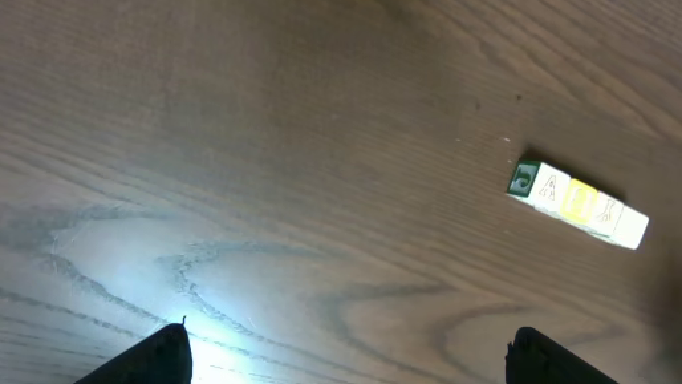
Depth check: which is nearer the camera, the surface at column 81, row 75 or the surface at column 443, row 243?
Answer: the surface at column 81, row 75
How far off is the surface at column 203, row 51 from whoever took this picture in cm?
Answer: 28.6 centimeters
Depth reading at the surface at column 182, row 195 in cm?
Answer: 29.1 centimeters
